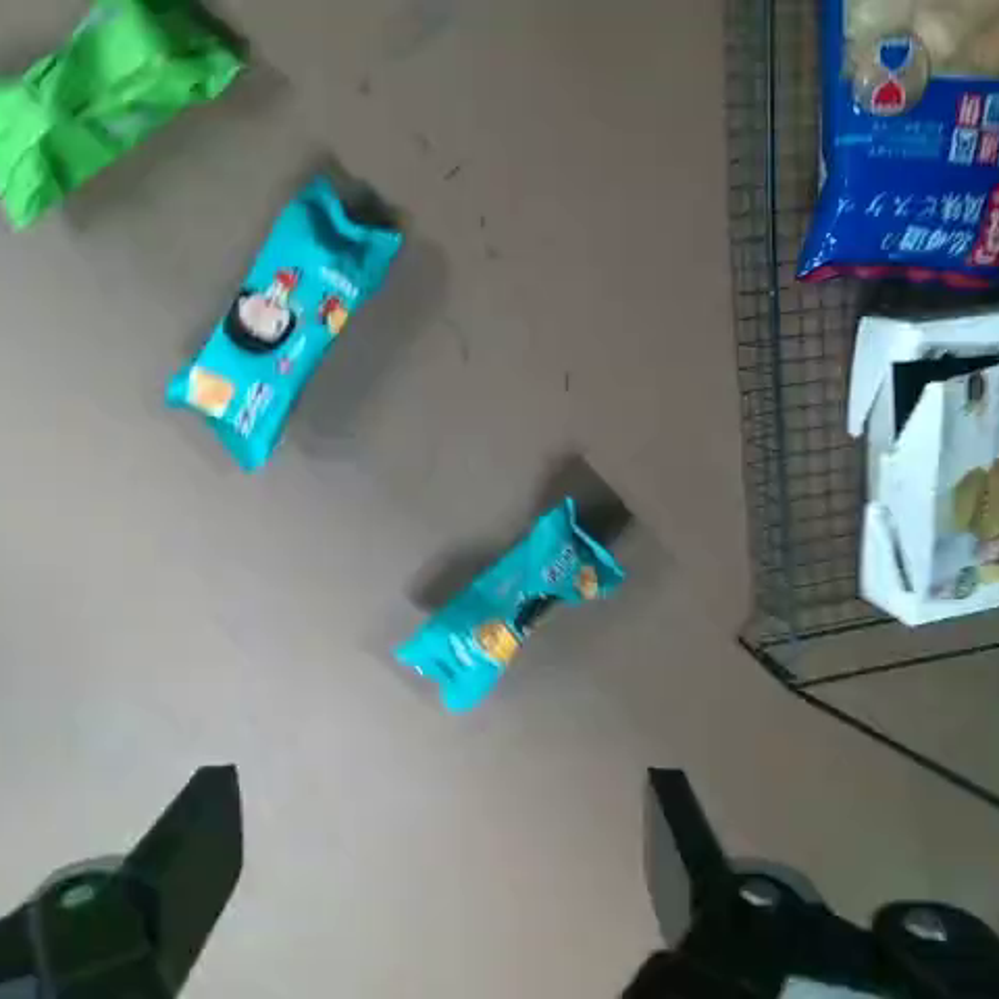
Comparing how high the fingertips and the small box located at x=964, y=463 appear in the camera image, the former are lower.
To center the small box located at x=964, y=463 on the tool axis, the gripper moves 0.24 meters to the right and 0.05 meters up.
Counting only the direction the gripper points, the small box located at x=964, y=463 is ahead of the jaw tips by 0.24 meters.
